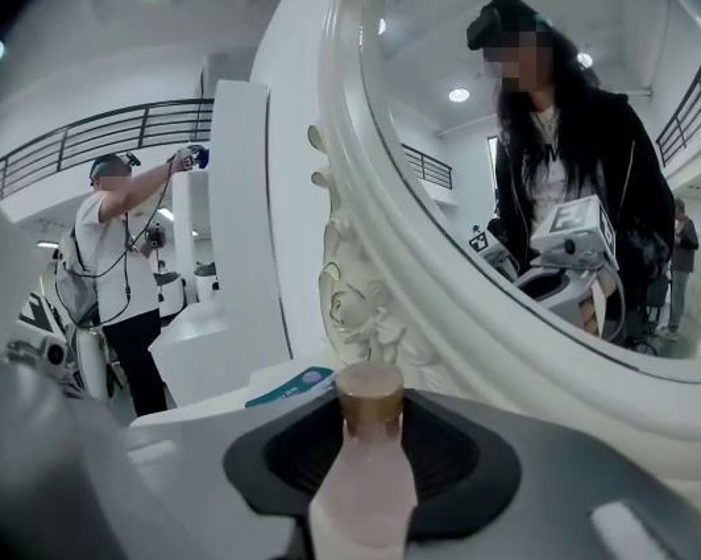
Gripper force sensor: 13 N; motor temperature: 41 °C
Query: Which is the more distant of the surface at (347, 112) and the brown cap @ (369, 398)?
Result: The surface at (347, 112).
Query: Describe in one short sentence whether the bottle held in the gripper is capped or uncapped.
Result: The bottle is capped.
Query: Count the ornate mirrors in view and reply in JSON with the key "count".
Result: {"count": 1}
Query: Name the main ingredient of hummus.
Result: Chickpeas
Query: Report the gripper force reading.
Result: 13 N
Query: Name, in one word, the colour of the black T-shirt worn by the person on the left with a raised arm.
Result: White
